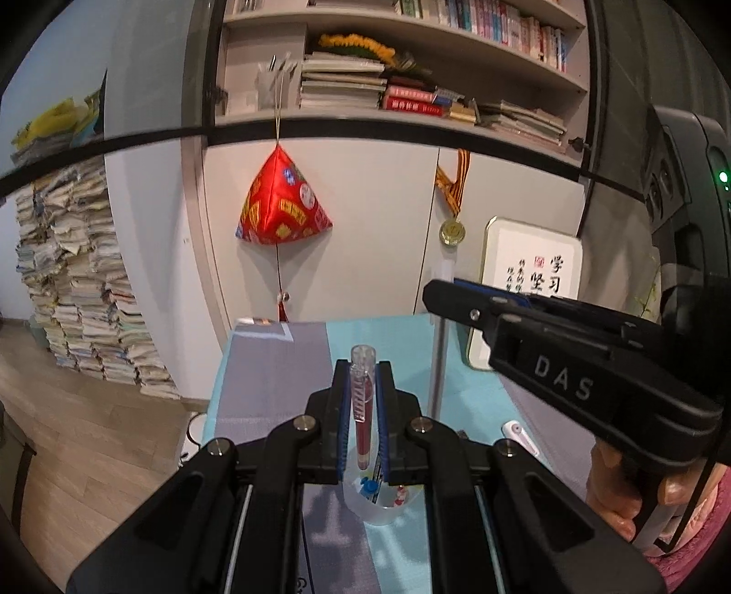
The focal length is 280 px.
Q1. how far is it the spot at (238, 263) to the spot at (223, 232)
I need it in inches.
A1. A straight line from the spot at (238, 263) to the spot at (223, 232) would be 3.4 inches long.

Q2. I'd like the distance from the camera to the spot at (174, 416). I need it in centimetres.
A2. The spot at (174, 416) is at a depth of 77.2 centimetres.

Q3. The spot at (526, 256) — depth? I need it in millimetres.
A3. From where the picture was taken, the spot at (526, 256) is about 386 millimetres away.

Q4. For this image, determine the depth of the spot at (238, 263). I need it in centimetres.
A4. The range from the camera to the spot at (238, 263) is 62.4 centimetres.

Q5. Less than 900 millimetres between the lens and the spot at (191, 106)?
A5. Yes.

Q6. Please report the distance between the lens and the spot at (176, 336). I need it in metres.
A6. In this image, the depth of the spot at (176, 336) is roughly 0.636 metres.

